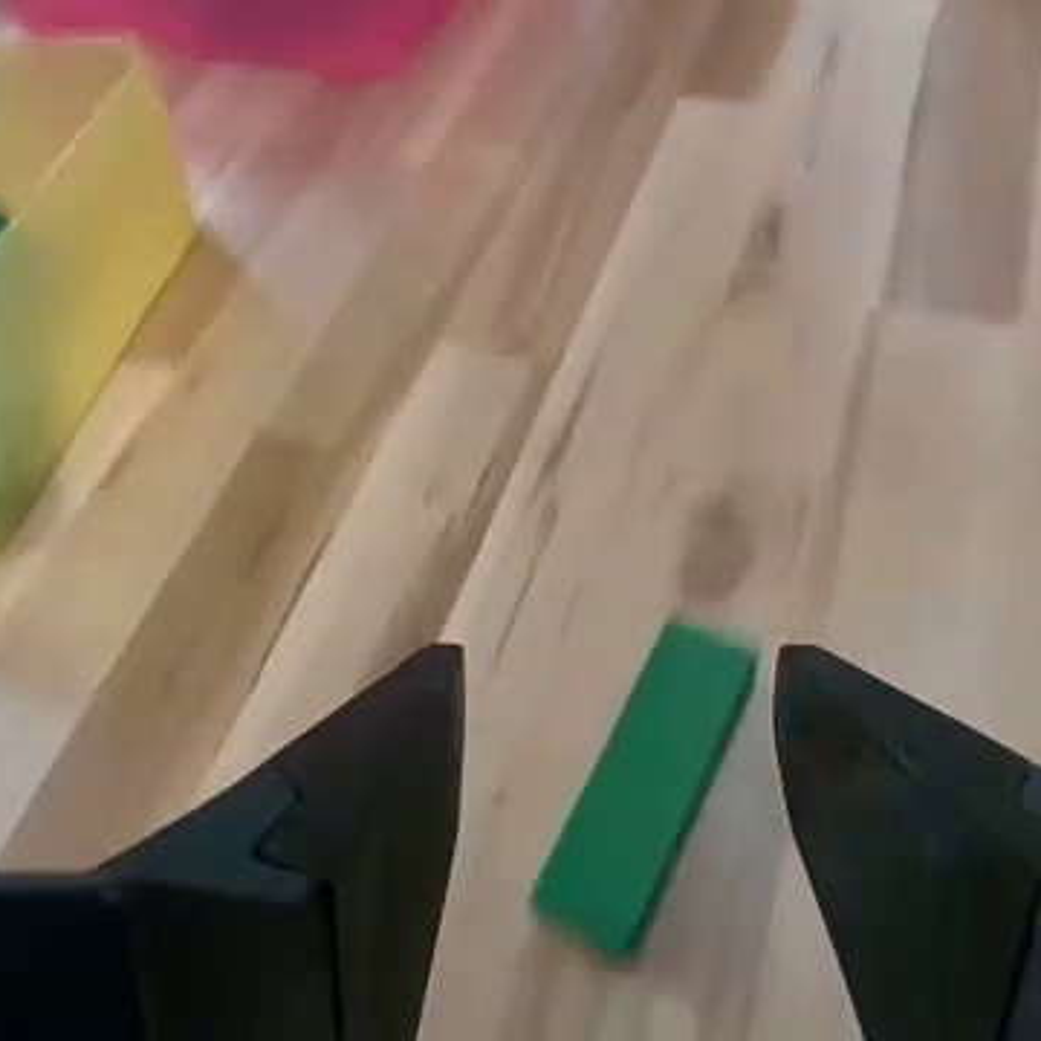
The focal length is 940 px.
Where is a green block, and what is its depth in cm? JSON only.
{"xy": [600, 892], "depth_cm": 20.0}
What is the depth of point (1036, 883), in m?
0.06
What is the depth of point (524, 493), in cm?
27.5
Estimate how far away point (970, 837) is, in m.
0.07
